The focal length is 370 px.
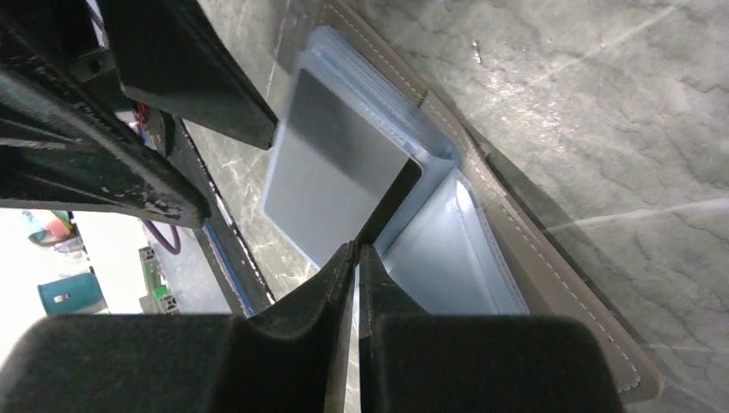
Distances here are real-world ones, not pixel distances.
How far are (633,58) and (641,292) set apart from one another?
5.6 cm

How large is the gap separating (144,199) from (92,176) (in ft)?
0.05

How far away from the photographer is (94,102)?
0.10 metres

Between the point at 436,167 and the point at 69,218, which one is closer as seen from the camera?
the point at 436,167

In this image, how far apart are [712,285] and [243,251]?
0.993 feet

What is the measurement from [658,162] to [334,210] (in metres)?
0.10

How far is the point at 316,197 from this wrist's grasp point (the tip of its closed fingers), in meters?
0.03

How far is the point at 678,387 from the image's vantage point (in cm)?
9.1

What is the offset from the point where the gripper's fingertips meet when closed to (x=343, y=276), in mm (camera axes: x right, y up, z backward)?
(-2, -2, 42)

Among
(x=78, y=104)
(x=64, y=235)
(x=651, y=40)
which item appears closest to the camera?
(x=651, y=40)

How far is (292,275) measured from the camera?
0.25 m

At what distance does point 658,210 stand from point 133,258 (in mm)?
2984

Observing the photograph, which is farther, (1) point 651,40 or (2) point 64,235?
(2) point 64,235

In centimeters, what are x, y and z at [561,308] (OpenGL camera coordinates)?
(5.6, -3.0, -10.8)

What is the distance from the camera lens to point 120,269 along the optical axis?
2466mm

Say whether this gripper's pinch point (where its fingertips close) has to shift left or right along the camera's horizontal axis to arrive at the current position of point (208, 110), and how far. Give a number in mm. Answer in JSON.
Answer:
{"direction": "left", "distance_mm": 62}

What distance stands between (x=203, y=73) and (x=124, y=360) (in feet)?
0.45

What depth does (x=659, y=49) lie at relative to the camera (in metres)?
0.08

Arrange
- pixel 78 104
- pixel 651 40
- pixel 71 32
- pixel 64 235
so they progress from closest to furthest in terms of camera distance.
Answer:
pixel 651 40 → pixel 78 104 → pixel 71 32 → pixel 64 235

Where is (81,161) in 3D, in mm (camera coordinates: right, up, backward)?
(-87, 13, -110)

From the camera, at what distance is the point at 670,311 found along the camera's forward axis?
0.09 metres

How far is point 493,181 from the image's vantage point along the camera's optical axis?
0.11 m

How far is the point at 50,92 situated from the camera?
94 mm

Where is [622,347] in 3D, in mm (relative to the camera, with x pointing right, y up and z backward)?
(67, -38, -98)

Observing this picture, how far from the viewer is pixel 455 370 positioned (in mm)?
30

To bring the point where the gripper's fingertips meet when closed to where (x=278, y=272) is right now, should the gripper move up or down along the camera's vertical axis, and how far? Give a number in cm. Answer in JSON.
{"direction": "down", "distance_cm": 3.1}

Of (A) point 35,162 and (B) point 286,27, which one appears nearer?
(A) point 35,162
